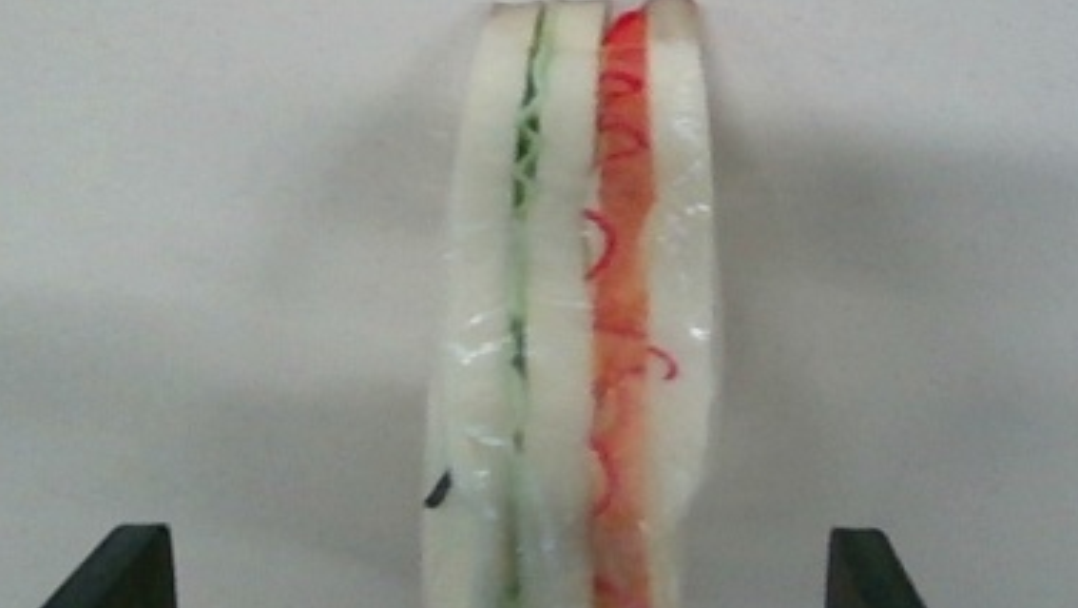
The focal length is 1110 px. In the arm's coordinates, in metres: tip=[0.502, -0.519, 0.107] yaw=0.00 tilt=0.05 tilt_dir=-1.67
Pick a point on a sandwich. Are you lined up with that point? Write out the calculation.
Sandwich: pixel (574, 403)
Where the gripper would land: (525, 434)
Error right in the picture ≈ 0.009 m
Error up in the picture ≈ 0.005 m
Picture right, in the arm's axes = (cos(yaw), sin(yaw)) = (cos(0.00), sin(0.00)) = (1.000, 0.000)
Picture up, in the arm's axes = (-sin(yaw), cos(yaw)) = (0.000, 1.000)
Move = error right * picture right + error up * picture up = 0.009 * (1.000, 0.000) + 0.005 * (0.000, 1.000) = (0.009, 0.005) m
Target = tip + move = (0.502, -0.519) + (0.009, 0.005) = (0.511, -0.514) m
Distance to move = sqrt(0.009^2 + 0.005^2) = 0.010 m
Lined up (within 0.02 m)? 0.010 < 0.02, so yes
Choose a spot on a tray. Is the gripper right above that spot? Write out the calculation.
Tray: pixel (101, 58)
Where the gripper would land: (525, 434)
Error right in the picture ≈ -0.098 m
Error up in the picture ≈ 0.063 m
Picture right, in the arm's axes = (cos(yaw), sin(yaw)) = (cos(0.00), sin(0.00)) = (1.000, 0.000)
Picture up, in the arm's axes = (-sin(yaw), cos(yaw)) = (0.000, 1.000)
Move = error right * picture right + error up * picture up = -0.098 * (1.000, 0.000) + 0.063 * (0.000, 1.000) = (-0.098, 0.063) m
Target = tip + move = (0.502, -0.519) + (-0.098, 0.063) = (0.404, -0.456) m
Distance to move = sqrt((-0.098)^2 + 0.063^2) = 0.117 m
Lined up (within 0.02 m)? 0.117 >= 0.02, so no
